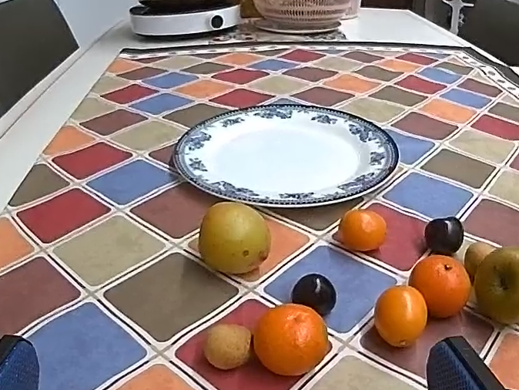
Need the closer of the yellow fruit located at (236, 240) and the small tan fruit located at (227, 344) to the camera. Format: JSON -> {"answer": "small tan fruit"}
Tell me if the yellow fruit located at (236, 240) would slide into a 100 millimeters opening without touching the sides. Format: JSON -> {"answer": true}
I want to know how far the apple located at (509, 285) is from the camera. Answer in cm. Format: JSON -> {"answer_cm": 24.6}
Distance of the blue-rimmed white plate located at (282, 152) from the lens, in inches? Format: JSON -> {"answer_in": 18.5}
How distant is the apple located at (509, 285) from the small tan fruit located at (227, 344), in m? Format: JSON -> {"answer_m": 0.170}
